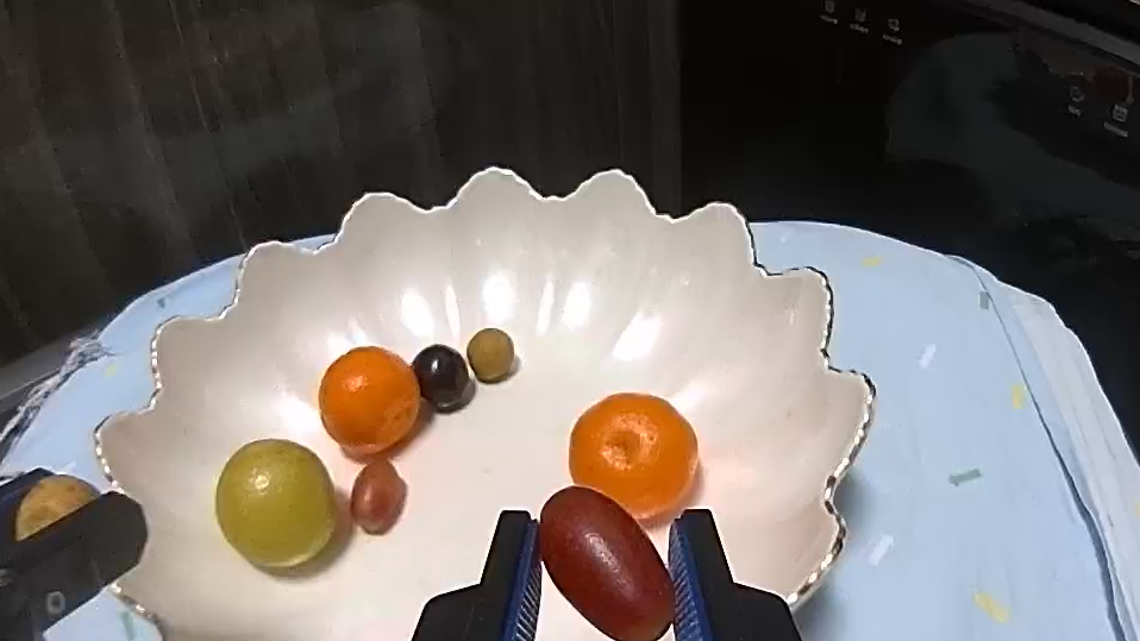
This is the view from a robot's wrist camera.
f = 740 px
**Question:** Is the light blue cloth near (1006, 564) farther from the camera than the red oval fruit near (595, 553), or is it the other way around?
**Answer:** The light blue cloth, by depth.

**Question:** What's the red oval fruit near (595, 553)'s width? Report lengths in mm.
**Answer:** About 16 mm.

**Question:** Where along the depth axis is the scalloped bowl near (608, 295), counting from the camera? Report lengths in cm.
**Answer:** It's 34.0 cm away.

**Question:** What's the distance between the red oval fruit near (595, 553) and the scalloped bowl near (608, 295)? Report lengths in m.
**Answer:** My estimate is 0.238 m.

